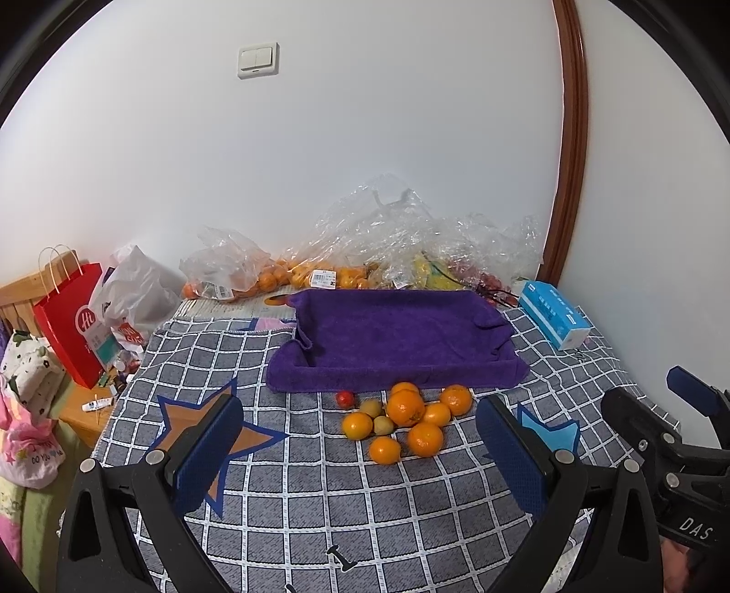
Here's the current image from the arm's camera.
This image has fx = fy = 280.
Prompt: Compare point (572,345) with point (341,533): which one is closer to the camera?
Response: point (341,533)

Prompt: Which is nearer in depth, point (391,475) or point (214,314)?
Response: point (391,475)

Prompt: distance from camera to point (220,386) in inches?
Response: 13.9

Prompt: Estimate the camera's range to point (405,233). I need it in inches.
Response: 22.6

